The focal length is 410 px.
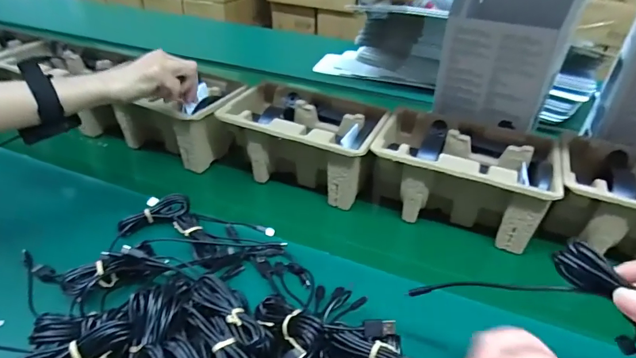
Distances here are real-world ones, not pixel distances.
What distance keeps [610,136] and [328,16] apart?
162.6 cm

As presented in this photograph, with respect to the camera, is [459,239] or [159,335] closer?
[159,335]

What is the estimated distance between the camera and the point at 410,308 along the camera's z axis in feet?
1.483

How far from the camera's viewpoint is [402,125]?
0.630 metres

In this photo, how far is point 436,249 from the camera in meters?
0.548

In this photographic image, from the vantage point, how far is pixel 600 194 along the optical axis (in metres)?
0.459

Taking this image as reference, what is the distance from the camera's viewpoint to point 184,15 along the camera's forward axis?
6.724 feet

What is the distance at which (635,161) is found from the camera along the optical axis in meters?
0.526

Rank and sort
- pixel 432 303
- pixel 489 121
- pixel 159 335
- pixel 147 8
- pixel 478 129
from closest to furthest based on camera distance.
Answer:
pixel 159 335, pixel 432 303, pixel 478 129, pixel 489 121, pixel 147 8

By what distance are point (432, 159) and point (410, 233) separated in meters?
0.110

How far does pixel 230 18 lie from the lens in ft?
6.783

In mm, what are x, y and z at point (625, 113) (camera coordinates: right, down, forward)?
(453, -97, 603)

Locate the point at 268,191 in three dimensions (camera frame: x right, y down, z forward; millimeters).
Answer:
(-77, 20, 635)

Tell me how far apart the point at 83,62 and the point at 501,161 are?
74.7cm

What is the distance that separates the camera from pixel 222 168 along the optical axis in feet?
2.208

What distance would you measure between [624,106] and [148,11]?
2208 millimetres

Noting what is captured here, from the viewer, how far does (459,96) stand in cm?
64.7

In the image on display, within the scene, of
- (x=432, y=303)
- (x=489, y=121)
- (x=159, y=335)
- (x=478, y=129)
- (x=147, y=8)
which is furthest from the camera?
(x=147, y=8)

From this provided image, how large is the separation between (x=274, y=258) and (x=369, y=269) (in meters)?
0.115

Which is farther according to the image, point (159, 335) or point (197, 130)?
point (197, 130)

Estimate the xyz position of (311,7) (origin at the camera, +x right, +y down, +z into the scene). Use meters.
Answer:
(-0.035, -0.909, 2.169)

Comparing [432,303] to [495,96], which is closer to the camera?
[432,303]

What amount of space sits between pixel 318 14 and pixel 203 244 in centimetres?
181.5
